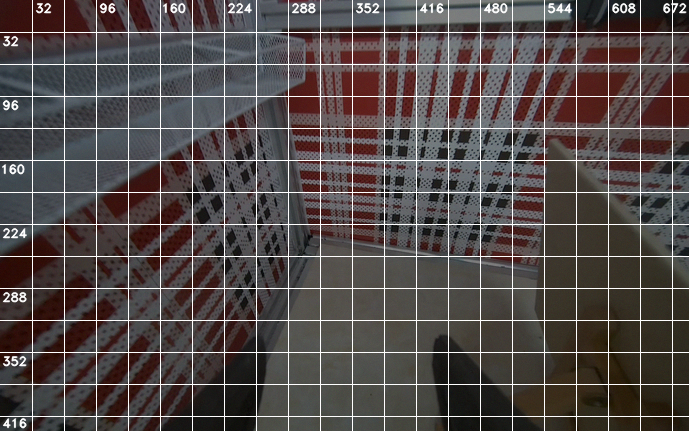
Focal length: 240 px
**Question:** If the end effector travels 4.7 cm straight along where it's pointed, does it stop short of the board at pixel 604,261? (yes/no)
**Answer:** yes

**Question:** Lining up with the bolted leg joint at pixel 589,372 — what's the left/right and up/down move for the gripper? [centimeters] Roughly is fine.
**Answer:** Needs 20 cm to the right and 11 cm down to point at the bolted leg joint at pixel 589,372.

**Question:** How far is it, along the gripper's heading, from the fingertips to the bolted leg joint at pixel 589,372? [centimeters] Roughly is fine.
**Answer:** It's 6 cm.

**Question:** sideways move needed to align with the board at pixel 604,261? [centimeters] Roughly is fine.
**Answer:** Probably 21 cm to the right.

